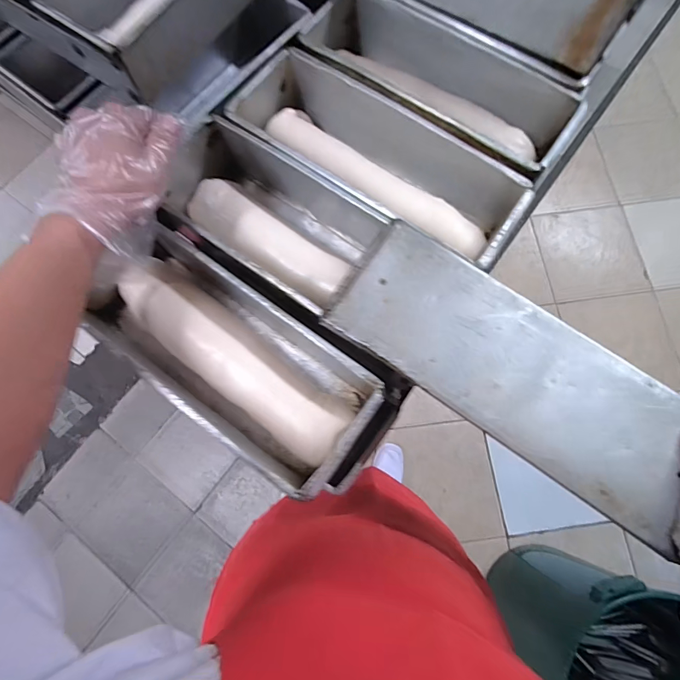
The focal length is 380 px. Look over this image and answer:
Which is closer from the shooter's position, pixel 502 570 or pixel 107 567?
pixel 502 570

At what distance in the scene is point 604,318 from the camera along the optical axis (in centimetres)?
157.0

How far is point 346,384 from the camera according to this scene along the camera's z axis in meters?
0.452

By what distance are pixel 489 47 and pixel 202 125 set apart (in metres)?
0.382

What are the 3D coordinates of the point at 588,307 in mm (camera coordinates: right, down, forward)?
(1024, -134, 1584)

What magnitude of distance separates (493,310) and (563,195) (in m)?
1.768

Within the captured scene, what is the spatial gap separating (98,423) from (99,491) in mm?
249

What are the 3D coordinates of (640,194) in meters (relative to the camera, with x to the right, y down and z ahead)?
(1.411, -0.680, 1.802)

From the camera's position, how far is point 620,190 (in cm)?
185.4

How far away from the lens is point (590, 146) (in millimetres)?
1871

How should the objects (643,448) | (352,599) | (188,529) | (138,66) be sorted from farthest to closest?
(188,529) > (138,66) > (643,448) > (352,599)

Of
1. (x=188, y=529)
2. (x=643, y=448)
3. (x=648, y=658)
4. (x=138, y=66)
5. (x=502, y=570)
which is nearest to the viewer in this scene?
(x=643, y=448)

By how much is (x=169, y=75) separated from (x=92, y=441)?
1.386 m

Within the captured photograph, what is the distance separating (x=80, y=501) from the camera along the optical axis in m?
1.402

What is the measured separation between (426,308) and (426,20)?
0.419m

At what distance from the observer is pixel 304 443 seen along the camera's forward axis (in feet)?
1.309

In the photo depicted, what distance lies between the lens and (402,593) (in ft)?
0.909

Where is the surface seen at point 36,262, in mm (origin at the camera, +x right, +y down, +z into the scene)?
(-236, -61, 299)

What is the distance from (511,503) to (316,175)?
4.529 feet

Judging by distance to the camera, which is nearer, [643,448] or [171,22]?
[643,448]

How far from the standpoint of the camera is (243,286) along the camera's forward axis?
0.389 metres

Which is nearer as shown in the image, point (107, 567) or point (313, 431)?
point (313, 431)

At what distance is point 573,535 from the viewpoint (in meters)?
1.298
